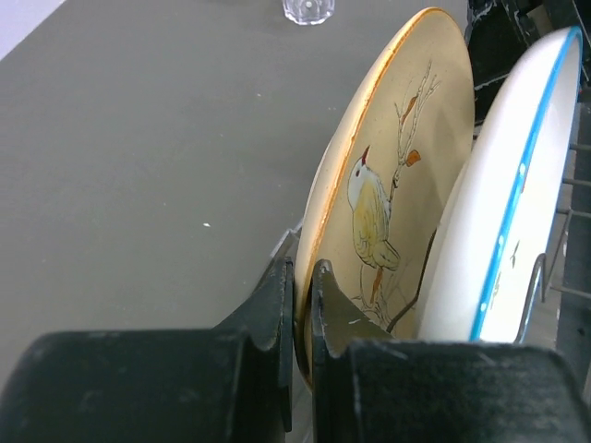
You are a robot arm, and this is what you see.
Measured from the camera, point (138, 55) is 46.2 cm away.
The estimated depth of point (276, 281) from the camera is 11.4 cm.
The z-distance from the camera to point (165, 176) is 36.8 cm.
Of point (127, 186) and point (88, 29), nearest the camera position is point (127, 186).
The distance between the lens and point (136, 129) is 40.1 cm.
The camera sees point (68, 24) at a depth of 50.8 cm.
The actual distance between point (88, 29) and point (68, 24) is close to 3.6 cm.
